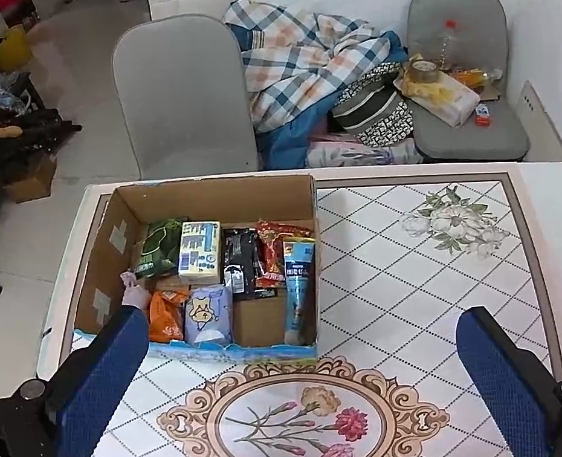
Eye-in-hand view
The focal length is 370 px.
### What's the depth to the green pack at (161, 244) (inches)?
22.4 in.

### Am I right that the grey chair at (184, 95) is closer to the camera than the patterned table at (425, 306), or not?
No.

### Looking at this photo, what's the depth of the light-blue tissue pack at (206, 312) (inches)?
20.6 in.

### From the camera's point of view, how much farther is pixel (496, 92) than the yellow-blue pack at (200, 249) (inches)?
22.3 in.

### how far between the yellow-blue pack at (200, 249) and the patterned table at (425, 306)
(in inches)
13.9 in.

